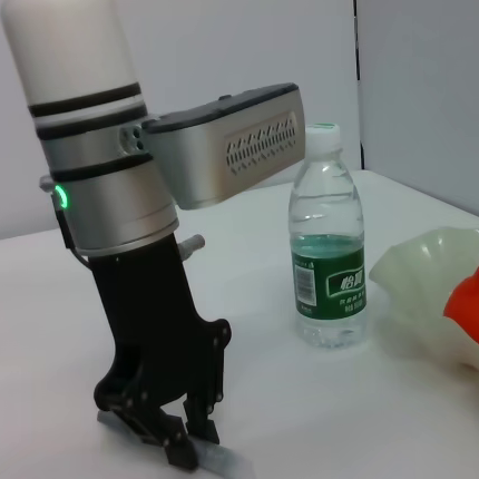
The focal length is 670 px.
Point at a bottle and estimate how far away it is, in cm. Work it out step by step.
Location: (329, 240)
Endpoints: (321, 123), (331, 346)
Apparent span = sqrt((331 - 321)**2 + (346 - 123)**2) = 223 px
Real span ~ 17.8 cm
Depth = focal length * real span / apparent span = 670 * 17.8 / 223 = 53.5 cm
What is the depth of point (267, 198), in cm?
94.5
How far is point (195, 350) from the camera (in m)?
0.405
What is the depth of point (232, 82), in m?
0.936
